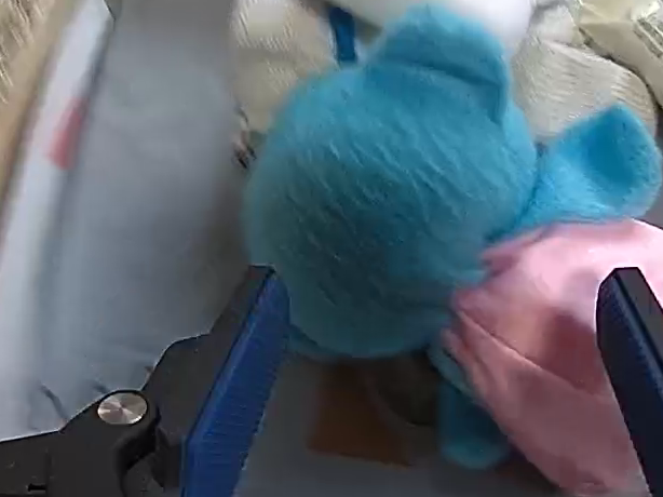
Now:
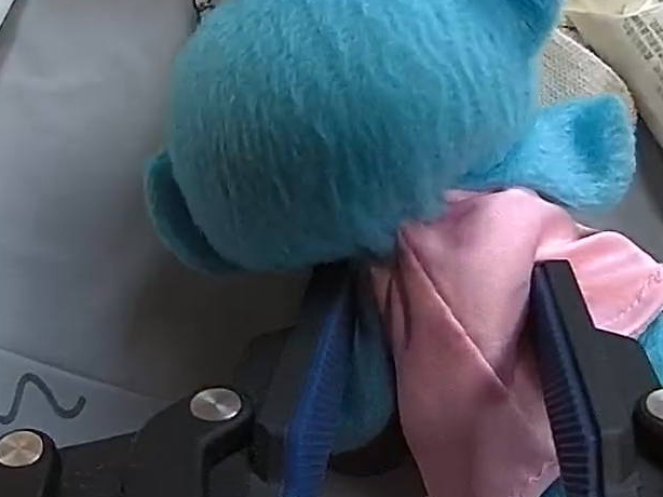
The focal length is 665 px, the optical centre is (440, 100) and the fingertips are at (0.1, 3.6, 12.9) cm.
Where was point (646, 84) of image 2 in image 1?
[661, 80]
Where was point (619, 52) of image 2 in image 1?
[633, 55]
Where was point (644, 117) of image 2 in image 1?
out of view
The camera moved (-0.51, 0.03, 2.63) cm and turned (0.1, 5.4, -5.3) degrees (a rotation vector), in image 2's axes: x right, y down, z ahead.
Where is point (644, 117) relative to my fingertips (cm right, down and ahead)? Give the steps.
Match in image 1: out of view, so can't triangulate
Depth by eye ~ 17.3 cm
Right of the camera ~ 5.5 cm
Down from the camera ~ 0.5 cm
From the fingertips = (right, down, depth) - fingertips = (5.5, 0.5, 17.3) - (0.1, 3.6, 12.9) = (5.4, -3.1, 4.4) cm
Between the fingers? no
